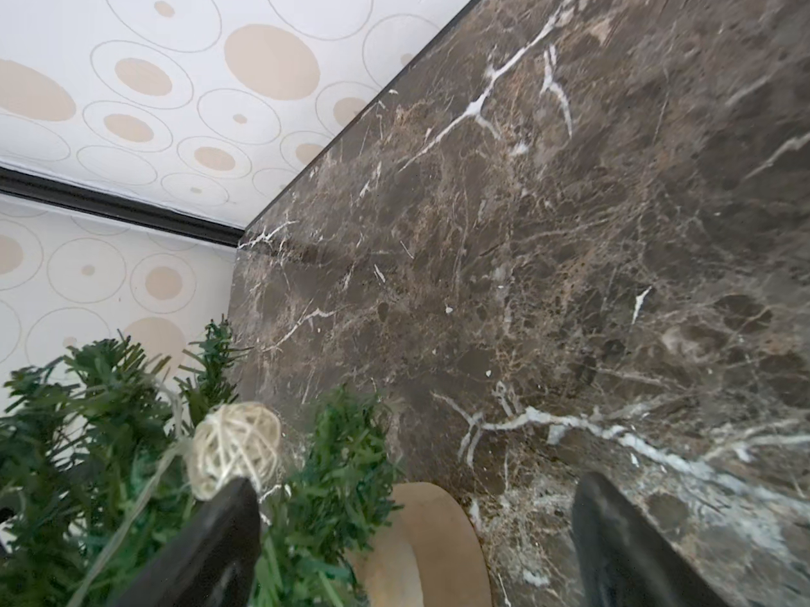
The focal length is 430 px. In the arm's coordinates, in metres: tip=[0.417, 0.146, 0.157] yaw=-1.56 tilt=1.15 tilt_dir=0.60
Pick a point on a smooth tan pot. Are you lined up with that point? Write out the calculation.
Smooth tan pot: at (423, 577)
Spot straight below the gripper: (691, 476)
Error right in the image ≈ -0.121 m
Error up in the image ≈ -0.048 m
Image right, in the arm's axes = (cos(yaw), sin(yaw)) = (cos(-1.56), sin(-1.56)) = (0.011, -1.000)
Image up, in the arm's axes = (-sin(yaw), cos(yaw)) = (1.000, 0.011)
Move = error right × image right + error up × image up = -0.121 × (0.011, -1.000) + (-0.048) × (1.000, 0.011) = (-0.049, 0.120) m
Goal = tip + move = (0.417, 0.146) + (-0.049, 0.120) = (0.368, 0.266) m
Distance to move = √((-0.049)² + 0.120²) = 0.130 m
Lined up (within 0.02 m)? 0.130 ≥ 0.02, so no
